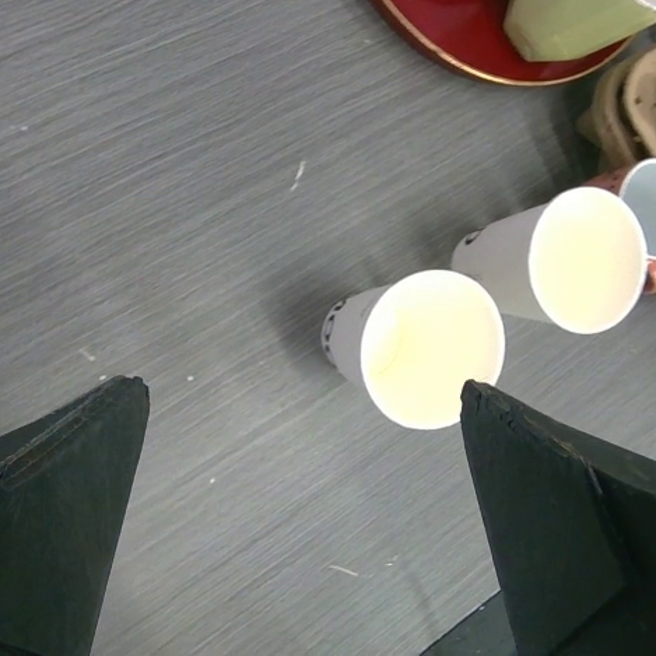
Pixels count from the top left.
### What is the separation between the fingertips and the red plate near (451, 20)? (Unit: centimeters) No need to be exact. Don't use digits.
thirty-eight centimetres

### What distance lies between the unlidded cup near (562, 263) and the tips of the gripper? (Unit: centimeters) No need to be exact. Don't use digits.
twenty-eight centimetres

